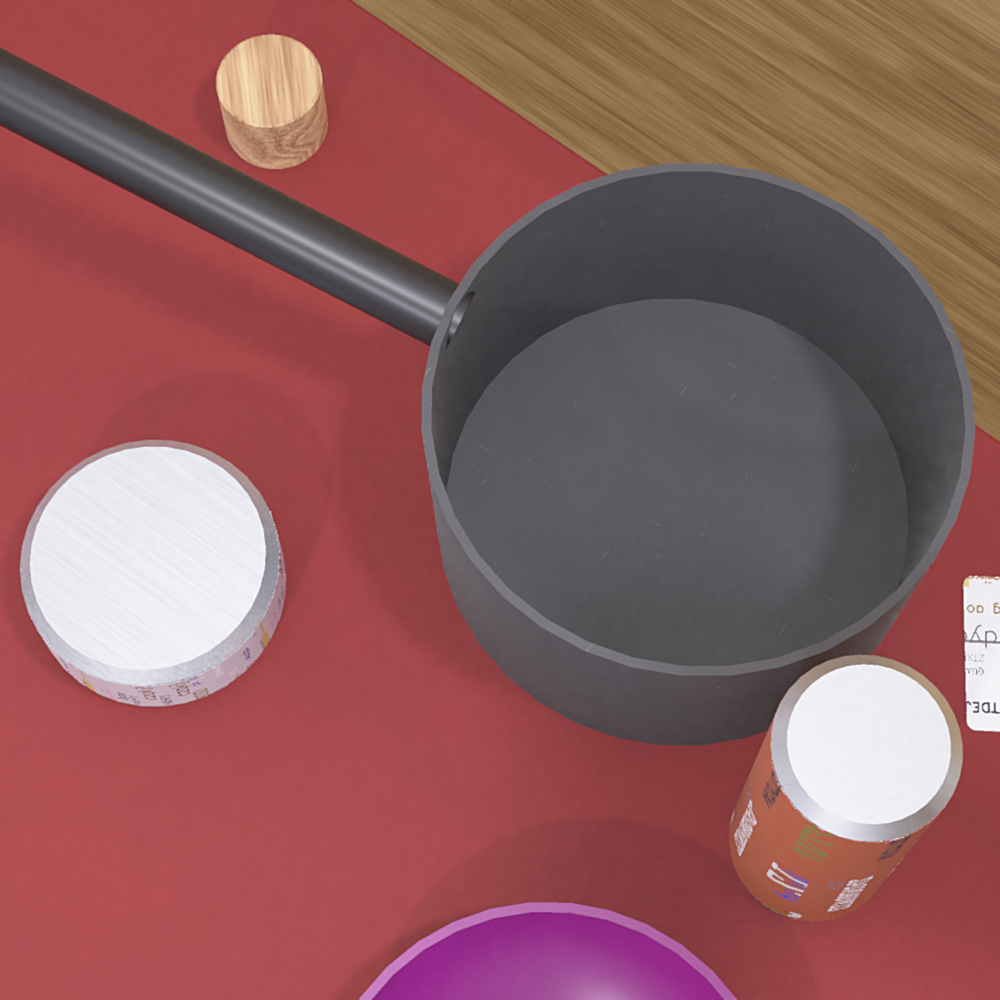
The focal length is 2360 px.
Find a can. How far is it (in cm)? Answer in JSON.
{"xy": [843, 786], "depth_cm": 64.5}
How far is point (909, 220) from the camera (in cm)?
112.3
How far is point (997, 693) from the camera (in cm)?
79.1
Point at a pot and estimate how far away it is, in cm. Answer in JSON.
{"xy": [633, 416], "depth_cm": 82.2}
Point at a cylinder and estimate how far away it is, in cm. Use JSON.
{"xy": [272, 101], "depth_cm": 83.1}
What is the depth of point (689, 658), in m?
0.792
